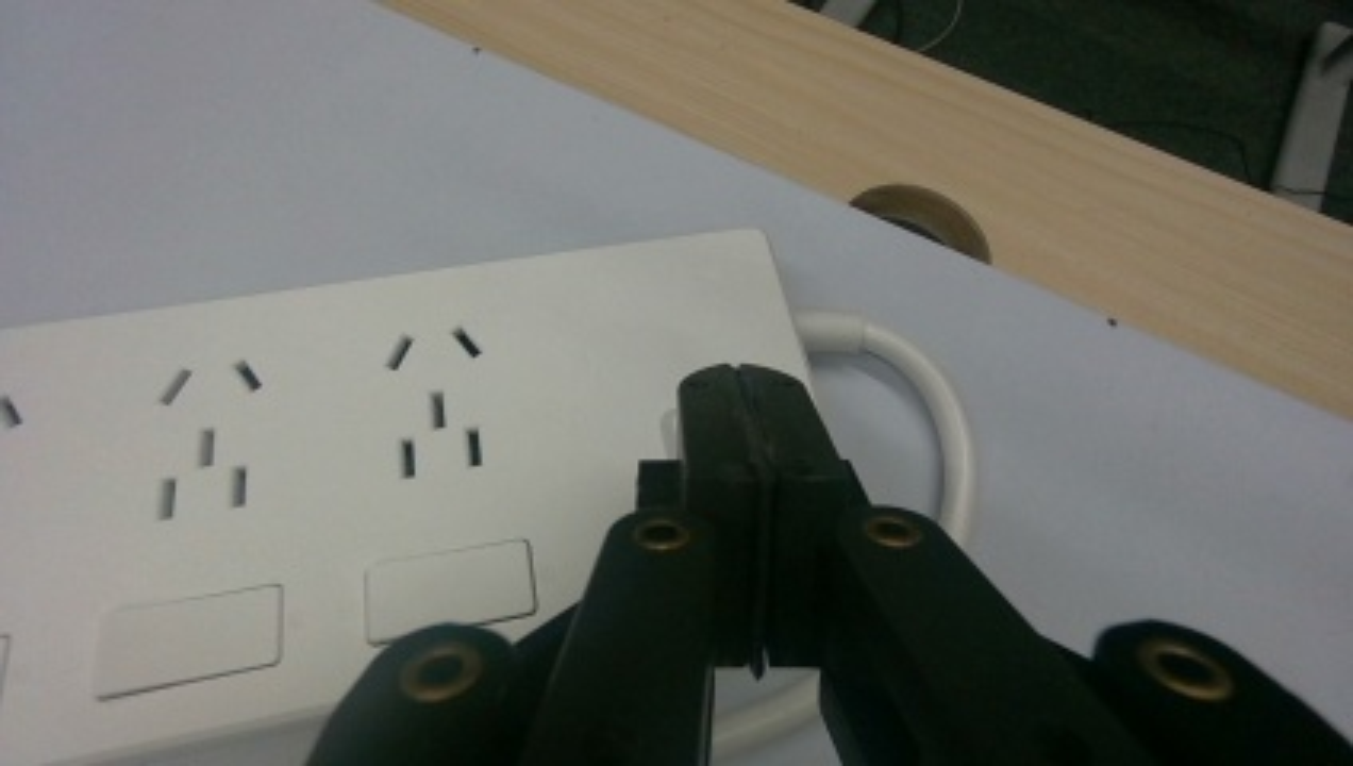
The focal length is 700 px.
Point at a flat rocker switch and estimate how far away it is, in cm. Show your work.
Pixel: (448, 588)
Edge pixels: (365, 604), (535, 578)
Span in the image = sqrt((535 - 365)**2 + (604 - 578)**2) = 172 px
Real span ~ 3.0 cm
Distance from the camera = focal length * real span / span in the image = 700 * 3.0 / 172 = 12.2 cm
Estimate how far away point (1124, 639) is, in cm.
6.1
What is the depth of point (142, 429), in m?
0.14
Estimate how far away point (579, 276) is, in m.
0.15
